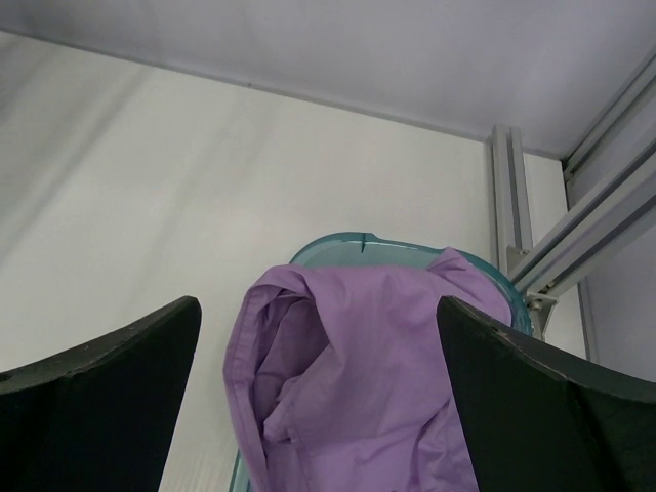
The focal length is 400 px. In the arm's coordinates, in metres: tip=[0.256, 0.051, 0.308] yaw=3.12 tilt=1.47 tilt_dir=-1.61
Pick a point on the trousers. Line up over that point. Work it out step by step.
Trousers: pixel (359, 379)
Where the gripper would land: (299, 405)
Offset right in the image: about 0.042 m
Offset up in the image: about 0.016 m
Image right, in the arm's axes = (cos(yaw), sin(yaw)) = (cos(3.12), sin(3.12)) = (-1.000, 0.022)
Image up, in the arm's axes = (-sin(yaw), cos(yaw)) = (-0.022, -1.000)
Move = offset right * image right + offset up * image up = 0.042 * (-1.000, 0.022) + 0.016 * (-0.022, -1.000) = (-0.042, -0.015) m
New position = tip + move = (0.256, 0.051) + (-0.042, -0.015) = (0.214, 0.036) m
Length of the move = sqrt((-0.042)^2 + (-0.015)^2) = 0.045 m
Lined up to begin with (within 0.02 m)? 0.045 >= 0.02, so no
